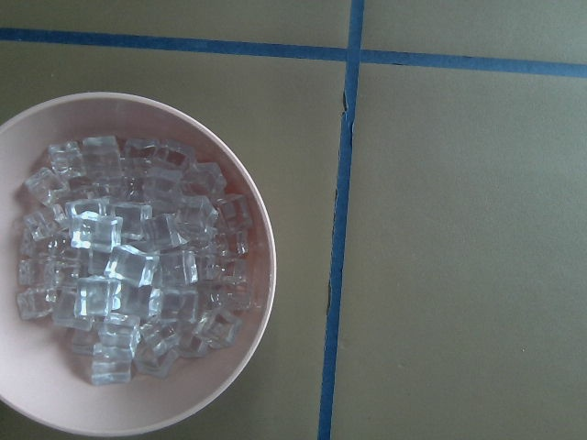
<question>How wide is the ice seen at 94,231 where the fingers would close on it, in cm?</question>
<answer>3.2cm</answer>
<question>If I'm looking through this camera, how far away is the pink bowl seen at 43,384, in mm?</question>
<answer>274mm</answer>
